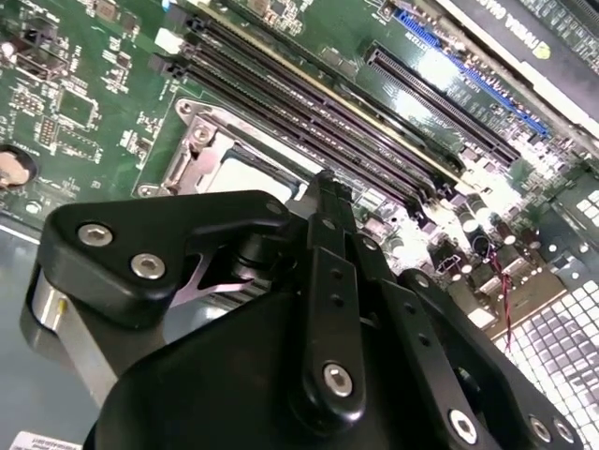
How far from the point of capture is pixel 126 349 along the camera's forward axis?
6.7 centimetres

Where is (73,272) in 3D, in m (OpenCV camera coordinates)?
(-0.042, 0.009, 0.068)

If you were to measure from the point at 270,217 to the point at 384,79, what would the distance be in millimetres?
98

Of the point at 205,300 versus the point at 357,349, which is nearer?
the point at 357,349

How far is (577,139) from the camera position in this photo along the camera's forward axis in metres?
0.107

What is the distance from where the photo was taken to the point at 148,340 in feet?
0.232

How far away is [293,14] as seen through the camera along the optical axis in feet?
0.502

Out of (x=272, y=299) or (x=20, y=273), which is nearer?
(x=272, y=299)

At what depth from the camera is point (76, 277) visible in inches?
2.70

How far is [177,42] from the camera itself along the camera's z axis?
14.5 centimetres

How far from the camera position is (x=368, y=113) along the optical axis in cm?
17.4

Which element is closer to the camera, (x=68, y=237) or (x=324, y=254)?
(x=68, y=237)

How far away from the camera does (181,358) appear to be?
0.061 m

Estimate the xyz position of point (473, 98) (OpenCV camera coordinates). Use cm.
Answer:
(8.1, -5.7, 17.1)

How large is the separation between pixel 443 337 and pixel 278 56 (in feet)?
0.349

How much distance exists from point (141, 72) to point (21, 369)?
0.149 metres
